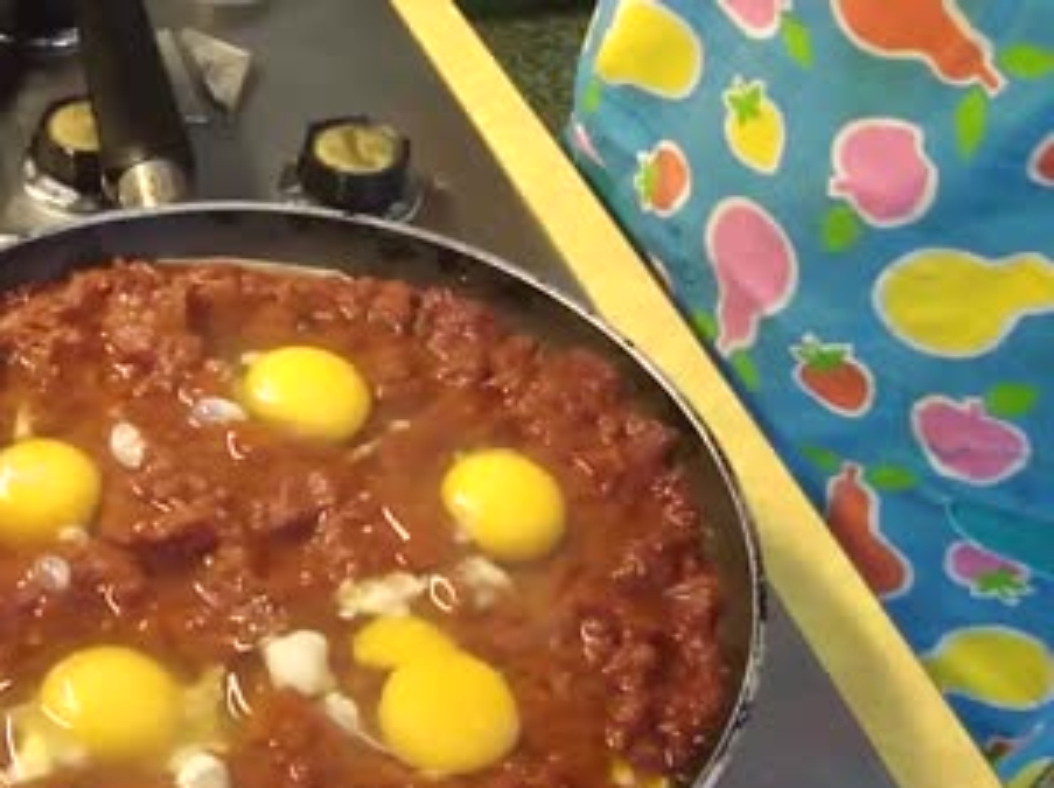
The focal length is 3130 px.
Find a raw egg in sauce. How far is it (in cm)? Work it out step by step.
Location: (449, 712)
Edge pixels: (379, 702), (519, 726)
Size in pixels = √((519 - 379)² + (726 - 702)²) = 142 px
Real size ≈ 4.4 cm
Distance from the camera = focal length × real size / size in pixels = 3130 × 4.4 / 142 = 97.0 cm
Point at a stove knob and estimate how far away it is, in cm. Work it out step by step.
Location: (355, 166)
Edge pixels: (302, 152), (407, 180)
Size in pixels = √((407 - 302)² + (180 - 152)²) = 109 px
Real size ≈ 4.1 cm
Distance from the camera = focal length × real size / size in pixels = 3130 × 4.1 / 109 = 117.7 cm
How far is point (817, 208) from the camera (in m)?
1.25
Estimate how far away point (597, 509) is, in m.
1.04
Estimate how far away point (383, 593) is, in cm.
101.3
